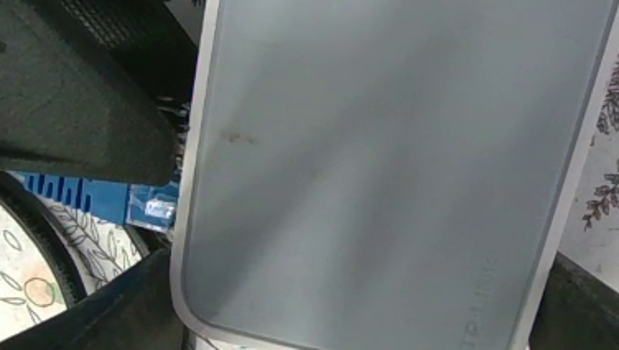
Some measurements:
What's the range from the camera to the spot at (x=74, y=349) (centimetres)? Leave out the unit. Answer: 9.4
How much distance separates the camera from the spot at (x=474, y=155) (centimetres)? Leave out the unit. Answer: 12.2
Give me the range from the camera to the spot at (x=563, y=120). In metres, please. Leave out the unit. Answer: 0.118
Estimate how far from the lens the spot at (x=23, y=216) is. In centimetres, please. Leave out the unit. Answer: 17.4
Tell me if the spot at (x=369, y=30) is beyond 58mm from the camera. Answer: Yes.
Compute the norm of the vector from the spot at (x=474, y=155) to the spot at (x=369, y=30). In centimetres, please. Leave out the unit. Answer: 2.8
